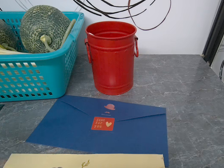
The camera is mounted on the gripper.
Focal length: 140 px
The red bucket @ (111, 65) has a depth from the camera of 27 cm.
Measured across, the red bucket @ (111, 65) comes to 9 cm.
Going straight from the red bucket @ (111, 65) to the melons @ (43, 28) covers 17 cm.
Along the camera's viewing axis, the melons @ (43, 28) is 30 cm out.
